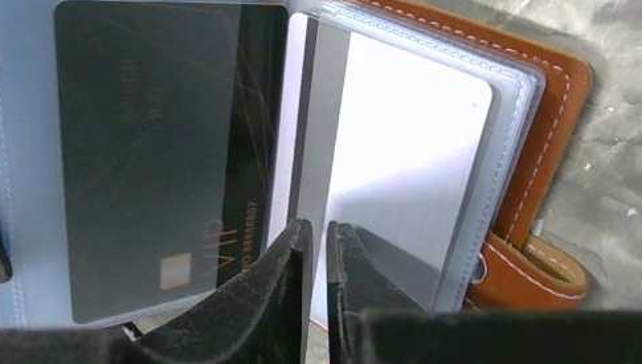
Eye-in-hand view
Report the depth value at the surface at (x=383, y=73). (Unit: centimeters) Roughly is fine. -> Approximately 14cm
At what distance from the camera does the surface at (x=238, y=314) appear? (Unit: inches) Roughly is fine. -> Approximately 3in
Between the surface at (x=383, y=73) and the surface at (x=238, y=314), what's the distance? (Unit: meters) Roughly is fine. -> Approximately 0.07m
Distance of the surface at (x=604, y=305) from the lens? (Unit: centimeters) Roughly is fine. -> Approximately 13cm
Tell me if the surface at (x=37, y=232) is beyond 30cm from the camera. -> No
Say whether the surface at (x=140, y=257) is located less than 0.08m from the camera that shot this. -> No
